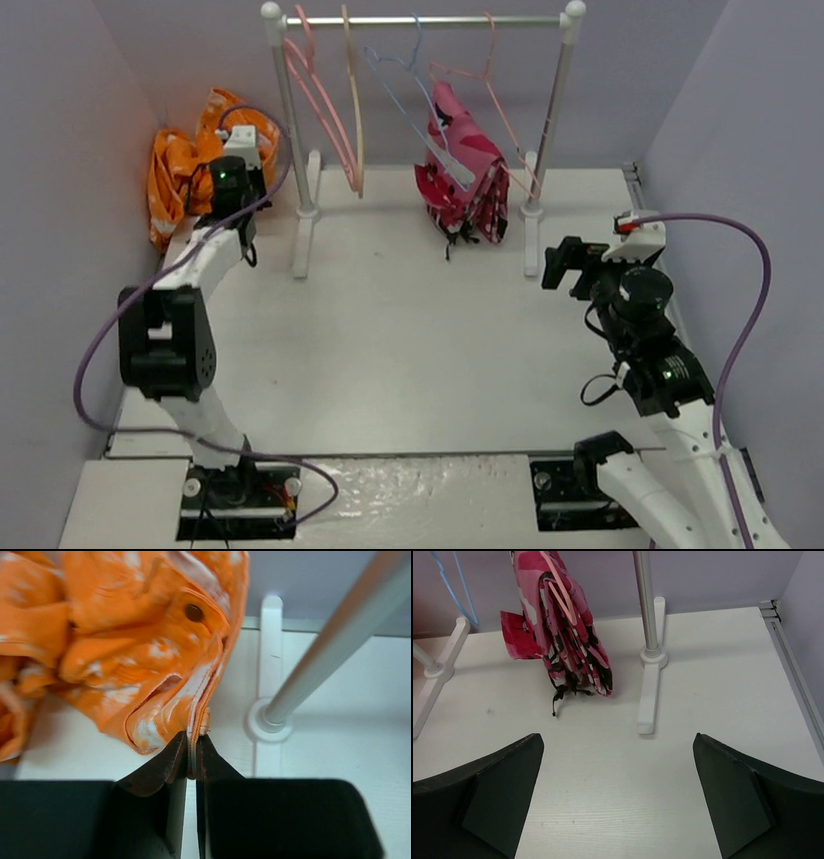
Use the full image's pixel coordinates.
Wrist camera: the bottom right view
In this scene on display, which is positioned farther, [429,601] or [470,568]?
[429,601]

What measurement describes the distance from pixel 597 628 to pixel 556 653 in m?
0.25

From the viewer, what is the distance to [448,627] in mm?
734

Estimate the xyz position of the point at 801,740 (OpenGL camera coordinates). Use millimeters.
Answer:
(308, -60, -415)

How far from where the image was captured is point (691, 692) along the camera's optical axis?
495 mm

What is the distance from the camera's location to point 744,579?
0.57 metres

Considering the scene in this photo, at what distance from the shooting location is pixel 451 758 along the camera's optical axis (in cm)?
50.0

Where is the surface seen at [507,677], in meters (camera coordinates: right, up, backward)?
(-0.257, 0.064, -0.595)

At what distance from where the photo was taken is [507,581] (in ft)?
1.95

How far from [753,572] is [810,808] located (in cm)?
64.3

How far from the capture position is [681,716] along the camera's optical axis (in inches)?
18.50

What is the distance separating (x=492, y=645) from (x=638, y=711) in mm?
445

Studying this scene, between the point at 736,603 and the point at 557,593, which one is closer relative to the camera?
the point at 557,593

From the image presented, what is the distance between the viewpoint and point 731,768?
97mm

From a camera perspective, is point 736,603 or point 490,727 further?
point 736,603

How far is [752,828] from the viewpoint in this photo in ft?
0.27

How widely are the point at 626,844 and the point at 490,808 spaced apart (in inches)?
13.26
